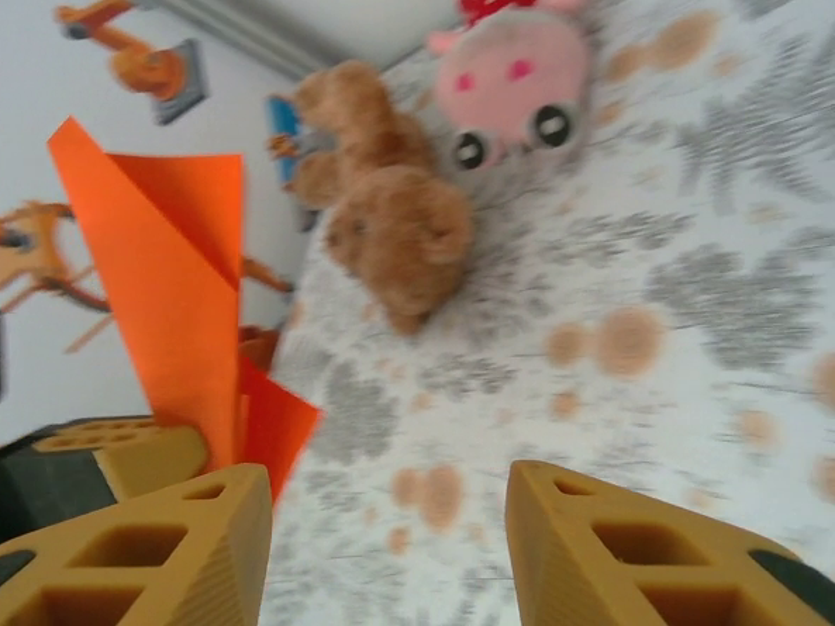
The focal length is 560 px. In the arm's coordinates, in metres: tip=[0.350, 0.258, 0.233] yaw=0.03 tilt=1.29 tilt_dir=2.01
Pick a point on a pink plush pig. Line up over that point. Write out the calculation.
Pink plush pig: at (511, 65)
Spot straight below the gripper: right of the image
Offset right in the image ≈ -0.048 m
Offset up in the image ≈ 0.312 m
Image right, in the arm's axes = (cos(yaw), sin(yaw)) = (cos(0.03), sin(0.03)) = (1.000, 0.030)
Image up, in the arm's axes = (-sin(yaw), cos(yaw)) = (-0.030, 1.000)
Move = offset right × image right + offset up × image up = -0.048 × (1.000, 0.030) + 0.312 × (-0.030, 1.000) = (-0.057, 0.311) m
Target = tip + move = (0.350, 0.258) + (-0.057, 0.311) = (0.293, 0.569) m
Distance to move = √((-0.057)² + 0.311²) = 0.316 m
Lined up already (within 0.02 m)? 0.316 ≥ 0.02, so no
